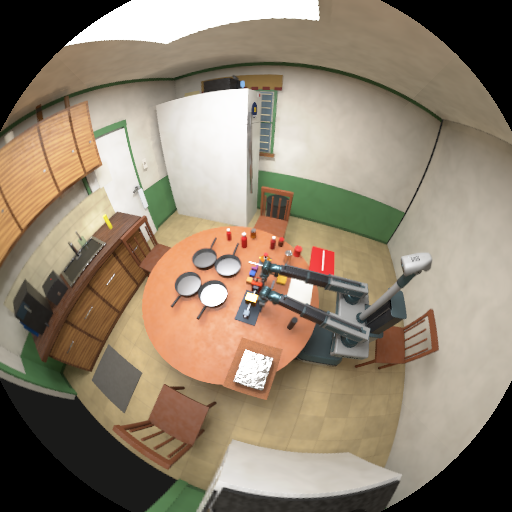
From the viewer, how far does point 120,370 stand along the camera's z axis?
4.291 feet

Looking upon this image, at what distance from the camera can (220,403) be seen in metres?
1.285

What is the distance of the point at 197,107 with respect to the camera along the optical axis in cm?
164.4

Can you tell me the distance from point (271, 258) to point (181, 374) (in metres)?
1.616

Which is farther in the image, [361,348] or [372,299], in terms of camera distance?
[372,299]

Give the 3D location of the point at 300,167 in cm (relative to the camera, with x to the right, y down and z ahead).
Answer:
(76.0, -151.1, 259.3)

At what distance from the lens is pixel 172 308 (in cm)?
122.7

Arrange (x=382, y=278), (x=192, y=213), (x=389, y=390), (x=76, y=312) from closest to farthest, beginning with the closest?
(x=76, y=312) < (x=389, y=390) < (x=382, y=278) < (x=192, y=213)

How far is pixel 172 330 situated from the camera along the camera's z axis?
3.629 ft

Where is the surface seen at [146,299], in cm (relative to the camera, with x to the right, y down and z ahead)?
(-95.6, 38.0, 125.3)

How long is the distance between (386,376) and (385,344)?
0.700m

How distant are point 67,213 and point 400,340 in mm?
4239

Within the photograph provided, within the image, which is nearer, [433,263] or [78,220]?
[78,220]

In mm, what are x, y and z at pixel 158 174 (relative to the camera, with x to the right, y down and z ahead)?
(-1820, -1521, 2591)

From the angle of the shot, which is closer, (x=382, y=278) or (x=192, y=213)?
(x=382, y=278)

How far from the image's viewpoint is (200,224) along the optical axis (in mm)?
3115

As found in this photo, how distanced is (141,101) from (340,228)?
432.3cm

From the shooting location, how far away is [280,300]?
1011 mm

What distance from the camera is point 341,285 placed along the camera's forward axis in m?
1.067

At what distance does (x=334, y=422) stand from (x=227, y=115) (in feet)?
12.747

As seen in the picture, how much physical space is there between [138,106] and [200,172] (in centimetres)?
166.1

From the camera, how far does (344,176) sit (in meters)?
2.419

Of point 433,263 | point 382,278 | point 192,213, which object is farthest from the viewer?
point 192,213
